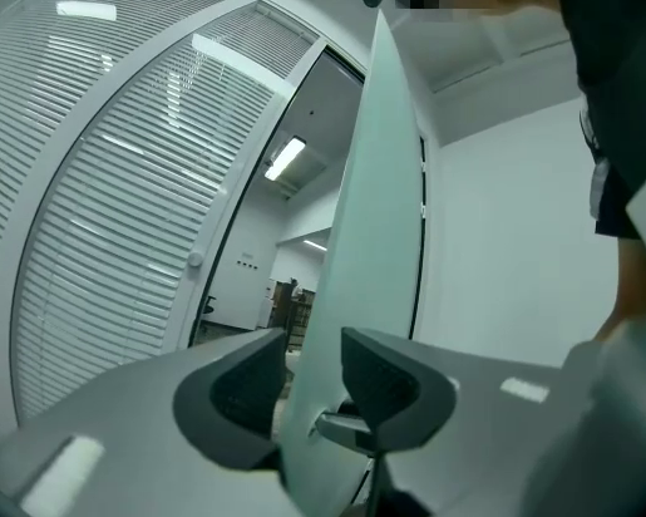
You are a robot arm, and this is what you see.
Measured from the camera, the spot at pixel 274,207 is 358 centimetres away.
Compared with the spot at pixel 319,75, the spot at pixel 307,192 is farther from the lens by 153 centimetres.
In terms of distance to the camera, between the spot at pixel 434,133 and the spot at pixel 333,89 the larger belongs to the spot at pixel 333,89.
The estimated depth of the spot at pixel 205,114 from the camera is 35 centimetres.
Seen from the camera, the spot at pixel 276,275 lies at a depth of 362 centimetres.
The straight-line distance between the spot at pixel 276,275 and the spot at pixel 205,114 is 340 centimetres.
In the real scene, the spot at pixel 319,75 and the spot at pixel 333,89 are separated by 23 centimetres, point to point.
